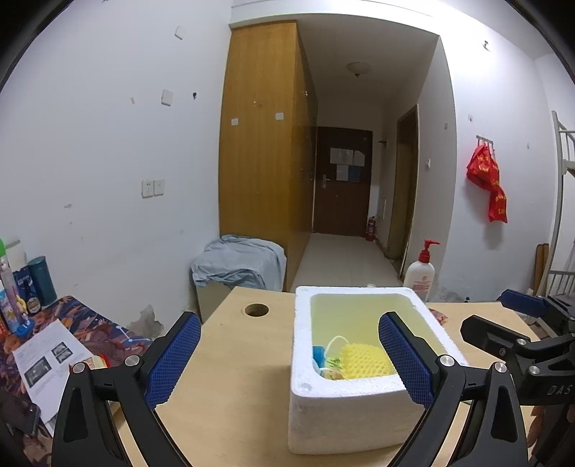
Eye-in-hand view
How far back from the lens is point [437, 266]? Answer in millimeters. 1534 mm
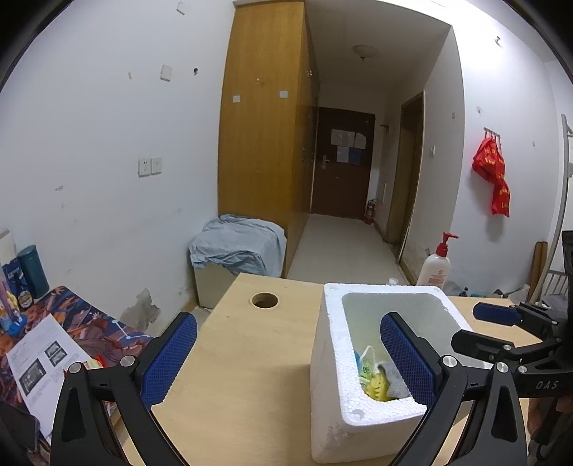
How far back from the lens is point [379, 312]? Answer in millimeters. 257 mm
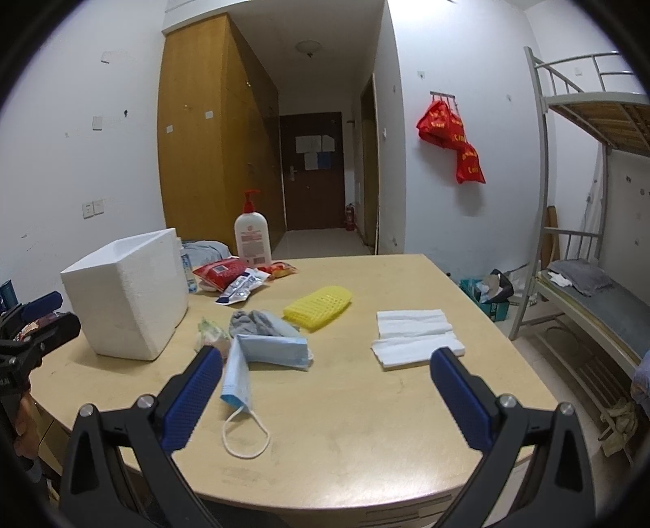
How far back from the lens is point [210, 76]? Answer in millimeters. 1257 mm
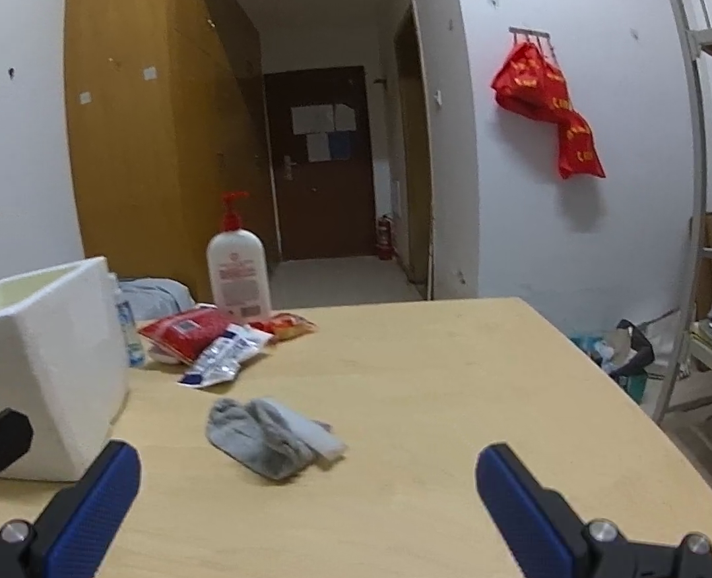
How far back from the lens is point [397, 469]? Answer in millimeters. 291 mm
